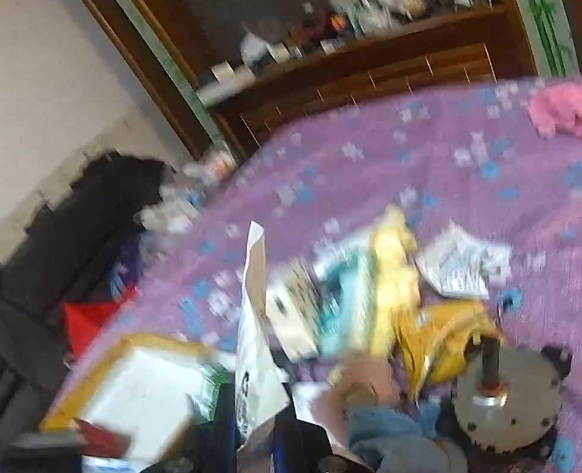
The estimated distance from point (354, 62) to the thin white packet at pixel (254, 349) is 120 cm.
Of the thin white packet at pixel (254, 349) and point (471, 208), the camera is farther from point (471, 208).
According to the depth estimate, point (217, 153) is 131 cm from the camera.
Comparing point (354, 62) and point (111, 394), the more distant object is point (354, 62).
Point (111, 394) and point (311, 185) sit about 38 cm from each other.
